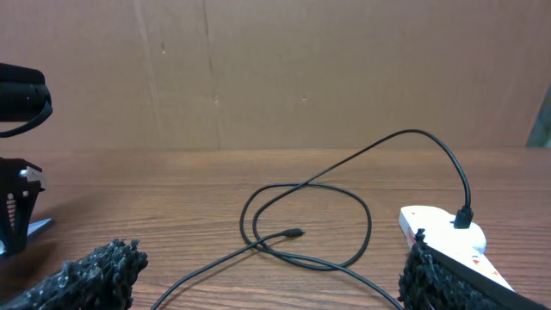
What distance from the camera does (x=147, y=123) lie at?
0.653m

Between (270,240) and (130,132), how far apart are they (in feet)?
1.575

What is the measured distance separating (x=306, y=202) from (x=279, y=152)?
0.195m

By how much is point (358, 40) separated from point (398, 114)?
0.573 feet

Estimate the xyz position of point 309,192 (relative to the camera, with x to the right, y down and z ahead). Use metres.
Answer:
(0.061, 0.065, 0.470)

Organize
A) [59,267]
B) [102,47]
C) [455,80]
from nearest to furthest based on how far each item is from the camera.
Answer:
[59,267] < [455,80] < [102,47]

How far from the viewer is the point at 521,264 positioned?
314 millimetres

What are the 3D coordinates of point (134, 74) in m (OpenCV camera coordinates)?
(-0.304, -0.174, 0.610)

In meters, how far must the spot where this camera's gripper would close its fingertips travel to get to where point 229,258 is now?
0.271

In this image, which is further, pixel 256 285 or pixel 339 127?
pixel 339 127

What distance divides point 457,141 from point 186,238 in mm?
582

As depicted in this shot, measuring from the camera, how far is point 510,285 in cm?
29.0

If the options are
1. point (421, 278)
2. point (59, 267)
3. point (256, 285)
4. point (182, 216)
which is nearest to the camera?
point (421, 278)

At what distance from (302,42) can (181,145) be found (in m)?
0.362

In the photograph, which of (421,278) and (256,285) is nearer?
(421,278)

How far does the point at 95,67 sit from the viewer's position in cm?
61.1

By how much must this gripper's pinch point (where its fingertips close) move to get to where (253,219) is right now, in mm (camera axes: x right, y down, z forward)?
(-28, 60, 313)

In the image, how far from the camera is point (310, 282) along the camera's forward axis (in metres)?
0.307

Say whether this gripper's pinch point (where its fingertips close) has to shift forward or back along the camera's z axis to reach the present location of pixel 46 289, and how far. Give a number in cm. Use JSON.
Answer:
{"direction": "back", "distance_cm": 3.5}

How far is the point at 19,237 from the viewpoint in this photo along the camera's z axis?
0.301 m

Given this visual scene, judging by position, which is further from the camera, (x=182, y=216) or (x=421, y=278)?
(x=182, y=216)

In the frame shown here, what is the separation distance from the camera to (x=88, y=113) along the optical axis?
2.155 ft

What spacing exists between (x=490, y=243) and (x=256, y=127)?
0.453m

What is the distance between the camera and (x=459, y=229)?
11.31 inches

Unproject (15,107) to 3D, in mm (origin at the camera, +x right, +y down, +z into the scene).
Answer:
(-306, -55, 328)

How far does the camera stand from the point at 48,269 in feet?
1.118

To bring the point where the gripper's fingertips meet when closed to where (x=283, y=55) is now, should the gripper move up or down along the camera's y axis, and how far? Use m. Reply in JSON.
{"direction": "up", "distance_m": 0.234}
